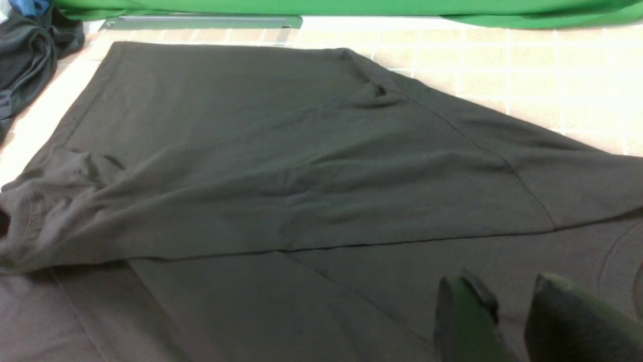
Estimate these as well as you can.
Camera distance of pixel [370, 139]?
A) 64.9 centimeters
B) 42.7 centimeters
B)
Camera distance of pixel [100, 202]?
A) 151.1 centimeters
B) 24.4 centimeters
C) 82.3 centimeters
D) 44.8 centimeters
D)
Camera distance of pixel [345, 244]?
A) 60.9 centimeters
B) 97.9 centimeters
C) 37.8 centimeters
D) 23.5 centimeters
C)
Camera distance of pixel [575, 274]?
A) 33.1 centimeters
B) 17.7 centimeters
A)
